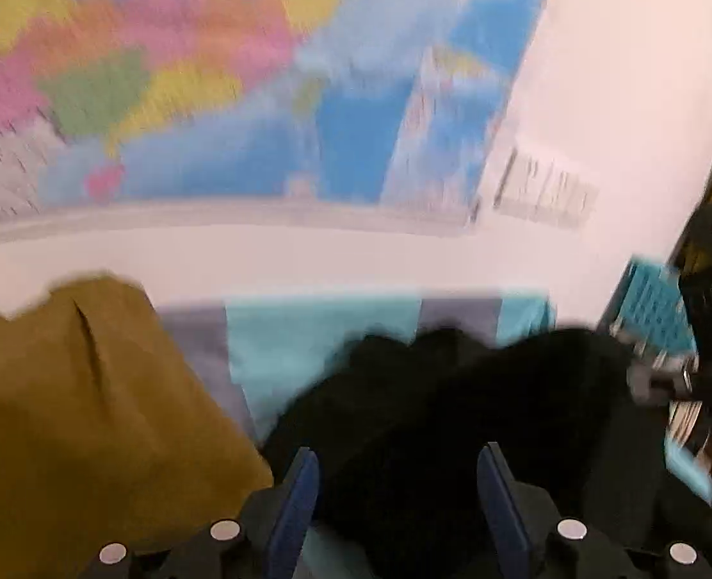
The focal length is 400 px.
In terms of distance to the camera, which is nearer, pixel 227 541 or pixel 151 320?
pixel 227 541

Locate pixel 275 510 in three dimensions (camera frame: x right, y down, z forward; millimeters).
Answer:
(-20, 49, 79)

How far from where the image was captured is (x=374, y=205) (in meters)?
0.44

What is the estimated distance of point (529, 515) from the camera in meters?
0.07

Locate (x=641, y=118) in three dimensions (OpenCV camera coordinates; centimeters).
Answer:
(52.6, -36.0, 55.9)

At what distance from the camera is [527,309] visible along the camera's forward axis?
2.184 ft

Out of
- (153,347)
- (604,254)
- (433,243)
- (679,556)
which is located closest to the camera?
(679,556)

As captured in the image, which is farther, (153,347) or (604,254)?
(604,254)

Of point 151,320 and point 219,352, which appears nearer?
point 151,320

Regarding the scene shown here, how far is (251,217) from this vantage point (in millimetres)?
378

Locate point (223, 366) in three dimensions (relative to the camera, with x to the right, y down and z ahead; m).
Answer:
(-0.142, 0.077, 0.396)

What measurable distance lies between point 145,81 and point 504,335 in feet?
2.06

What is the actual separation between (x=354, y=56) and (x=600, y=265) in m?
0.72

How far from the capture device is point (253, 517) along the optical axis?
0.08 meters

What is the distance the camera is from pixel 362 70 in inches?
13.54

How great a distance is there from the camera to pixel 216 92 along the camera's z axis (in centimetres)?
29.3

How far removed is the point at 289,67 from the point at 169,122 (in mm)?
114

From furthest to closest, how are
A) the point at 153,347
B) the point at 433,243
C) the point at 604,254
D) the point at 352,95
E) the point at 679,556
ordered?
the point at 604,254, the point at 433,243, the point at 352,95, the point at 153,347, the point at 679,556

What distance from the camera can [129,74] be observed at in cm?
24.5

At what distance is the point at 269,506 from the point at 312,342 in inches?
14.70

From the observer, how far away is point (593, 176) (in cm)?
58.5

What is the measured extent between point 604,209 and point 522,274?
9.44 inches

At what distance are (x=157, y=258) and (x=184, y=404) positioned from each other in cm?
18.1
